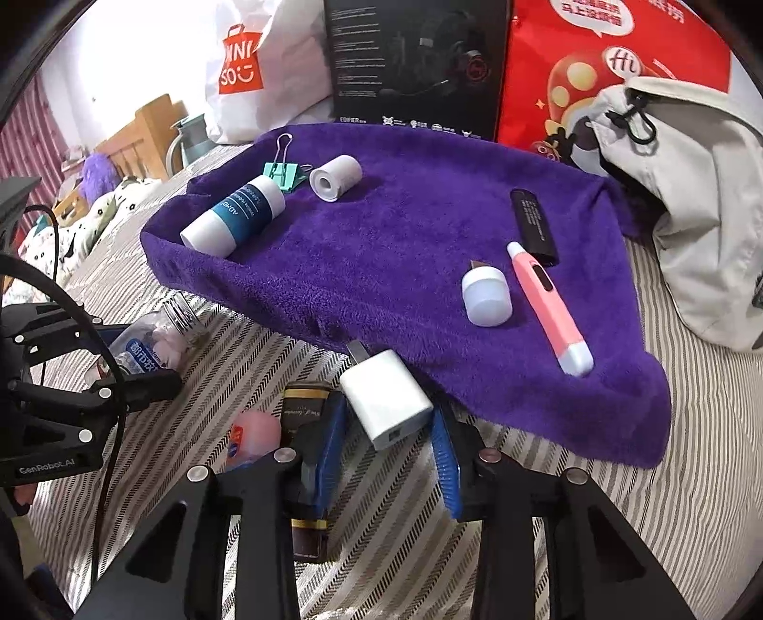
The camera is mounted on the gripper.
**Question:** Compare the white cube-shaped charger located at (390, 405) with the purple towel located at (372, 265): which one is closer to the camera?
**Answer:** I'd say the white cube-shaped charger.

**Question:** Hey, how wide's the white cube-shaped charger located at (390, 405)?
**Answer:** Looks like 2.5 centimeters.

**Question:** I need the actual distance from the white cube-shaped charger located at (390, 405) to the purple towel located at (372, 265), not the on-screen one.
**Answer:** Estimated: 9.2 centimeters.

